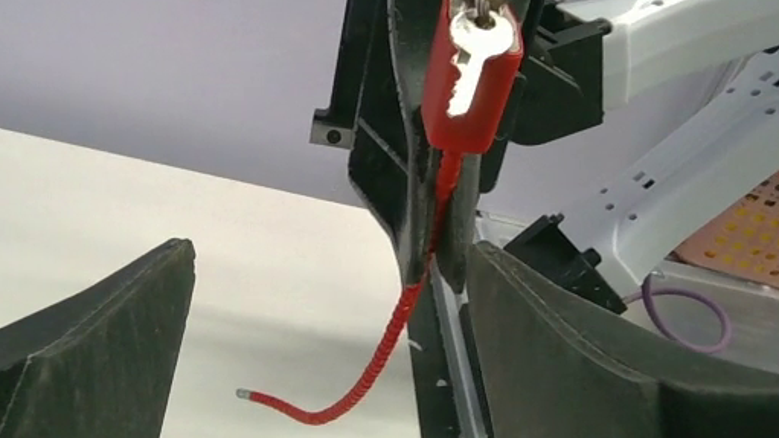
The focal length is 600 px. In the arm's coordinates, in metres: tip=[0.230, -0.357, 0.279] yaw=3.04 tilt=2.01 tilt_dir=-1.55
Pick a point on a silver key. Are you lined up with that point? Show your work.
Silver key: pixel (479, 43)
Where the gripper would land, going straight down: below the image
Offset right in the image: about 0.024 m
Offset up in the image: about 0.012 m
Image right, in the arm's axes = (cos(yaw), sin(yaw)) = (cos(3.04), sin(3.04)) = (-0.995, 0.101)
Image up, in the arm's axes = (-sin(yaw), cos(yaw)) = (-0.101, -0.995)
Move = offset right * image right + offset up * image up = 0.024 * (-0.995, 0.101) + 0.012 * (-0.101, -0.995) = (-0.025, -0.010) m
Goal = tip + move = (0.230, -0.357) + (-0.025, -0.010) = (0.205, -0.367) m
Length of the move = sqrt((-0.025)^2 + (-0.010)^2) = 0.027 m
Lined up (within 0.02 m)? 0.027 >= 0.02, so no
